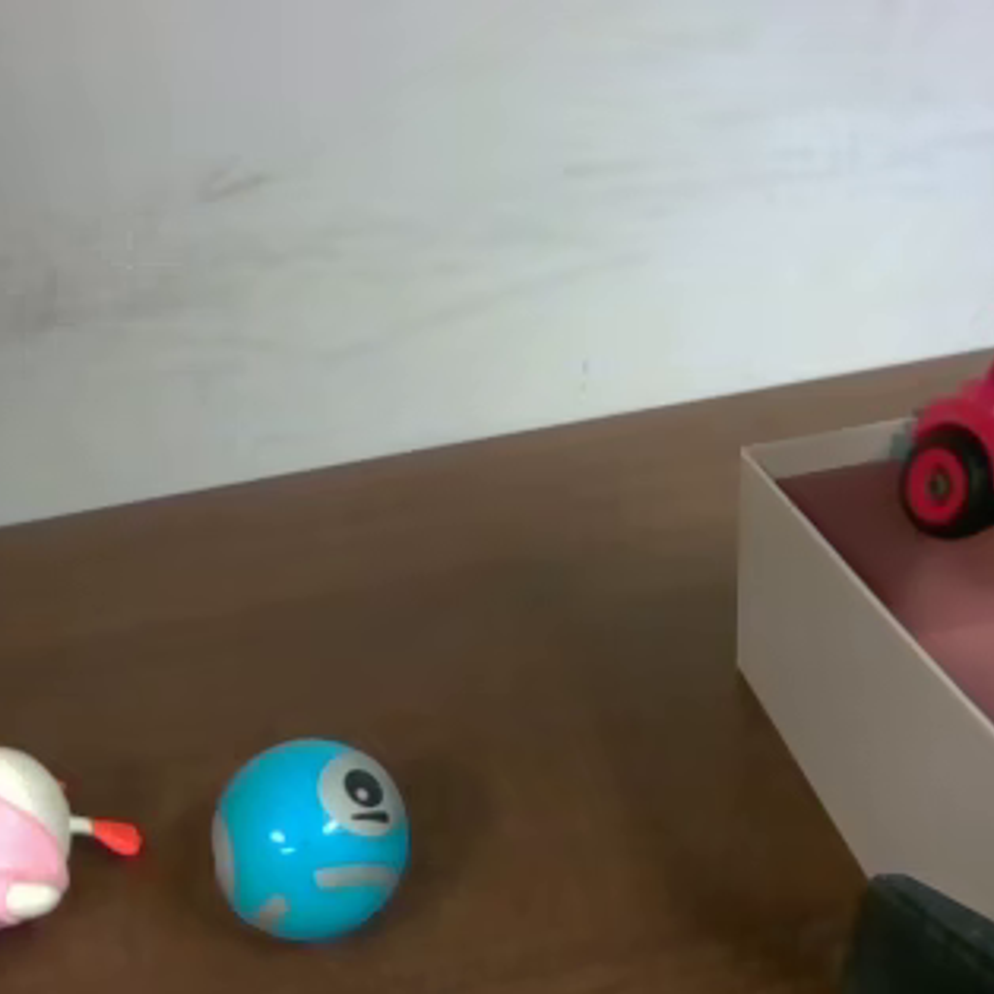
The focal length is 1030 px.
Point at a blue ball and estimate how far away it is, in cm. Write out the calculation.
Position in the image: (308, 821)
Edge pixels: (310, 742), (310, 938)
Span in pixels = 938 − 742 = 196 px
Physical span ≈ 5.5 cm
Depth = focal length × physical span / span in pixels = 1030 × 5.5 / 196 = 28.9 cm
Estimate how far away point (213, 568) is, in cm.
54.7
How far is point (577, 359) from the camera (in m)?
0.610
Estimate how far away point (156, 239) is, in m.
0.564
